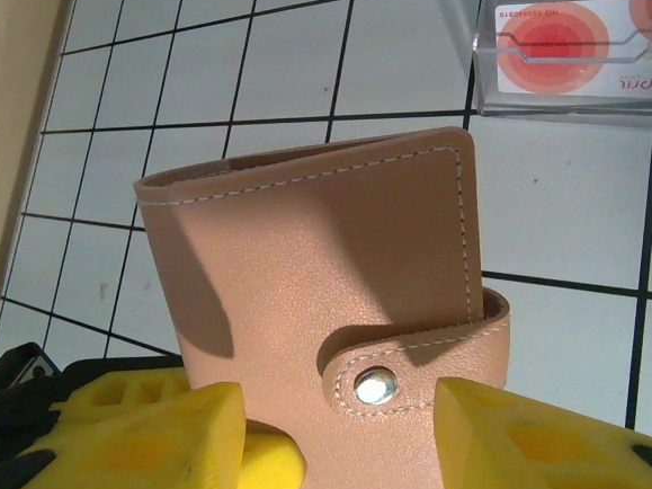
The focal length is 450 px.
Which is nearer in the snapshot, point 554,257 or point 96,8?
point 554,257

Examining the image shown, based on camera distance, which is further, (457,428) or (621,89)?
(621,89)

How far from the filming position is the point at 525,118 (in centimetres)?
26.0

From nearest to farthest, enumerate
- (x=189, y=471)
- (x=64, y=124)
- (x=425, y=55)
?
(x=189, y=471) < (x=425, y=55) < (x=64, y=124)

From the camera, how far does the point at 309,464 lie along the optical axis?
4.49 inches

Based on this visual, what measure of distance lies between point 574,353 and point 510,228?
0.074 m

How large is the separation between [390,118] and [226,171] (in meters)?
0.232

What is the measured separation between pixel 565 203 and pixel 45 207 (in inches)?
20.38

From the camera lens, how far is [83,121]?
0.490 m

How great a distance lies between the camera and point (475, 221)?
0.085 m

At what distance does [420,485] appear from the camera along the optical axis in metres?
0.112

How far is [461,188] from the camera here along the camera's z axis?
0.271 feet

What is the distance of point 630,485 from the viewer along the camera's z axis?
0.055 metres

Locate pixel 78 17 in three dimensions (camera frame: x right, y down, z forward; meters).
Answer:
(-0.302, -0.277, 0.535)

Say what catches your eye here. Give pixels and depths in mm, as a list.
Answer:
- upright tan card holder [318, 270]: 91 mm
- snap strap [418, 354]: 96 mm

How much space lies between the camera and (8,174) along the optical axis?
581mm

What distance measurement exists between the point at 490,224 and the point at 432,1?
0.536ft

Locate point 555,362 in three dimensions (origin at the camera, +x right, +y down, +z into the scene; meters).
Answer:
(0.122, 0.062, 0.234)
